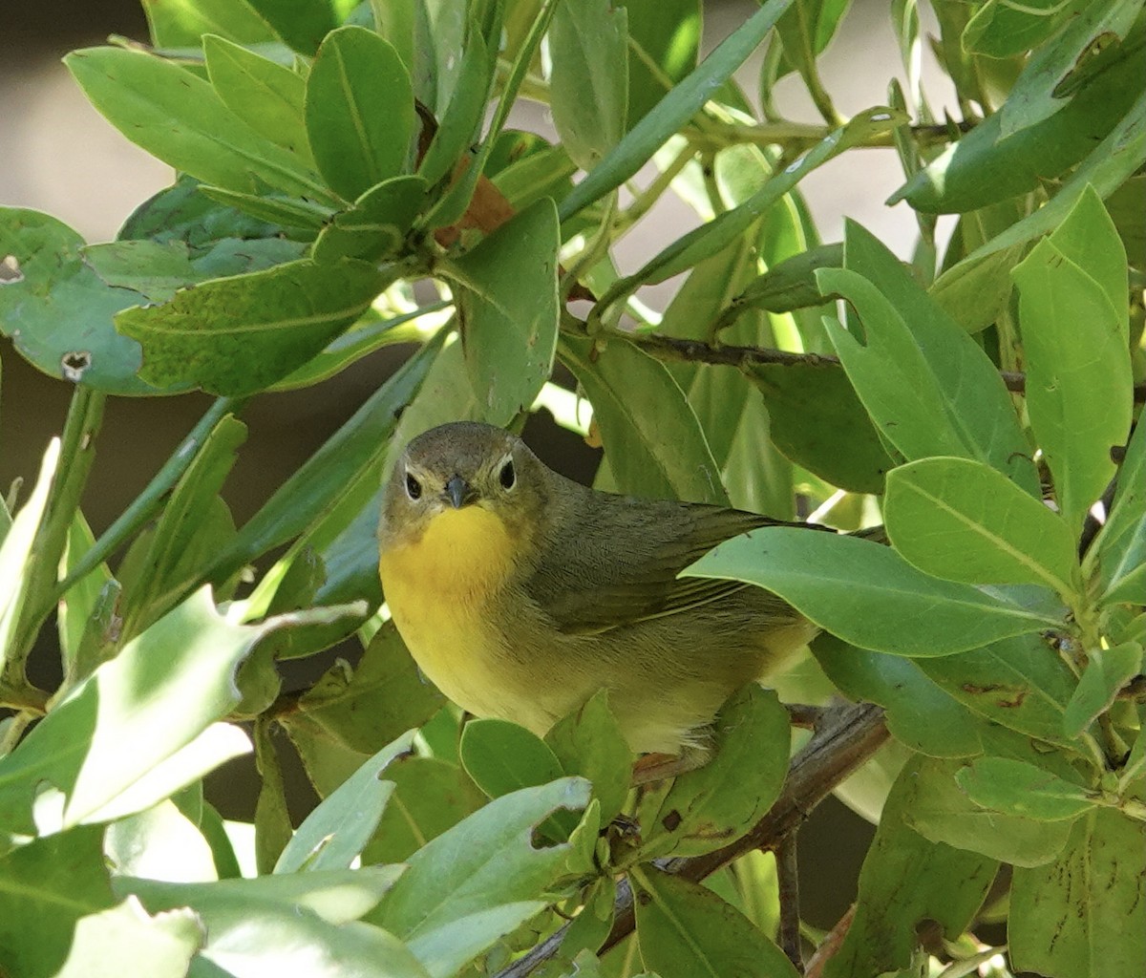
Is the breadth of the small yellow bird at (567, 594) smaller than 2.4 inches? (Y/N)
Y
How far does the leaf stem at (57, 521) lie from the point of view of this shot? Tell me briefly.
Close to 11.8 inches.
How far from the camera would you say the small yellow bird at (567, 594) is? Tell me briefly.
14.5 inches or so.
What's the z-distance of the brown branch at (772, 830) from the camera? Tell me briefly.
Depth: 11.9 inches.
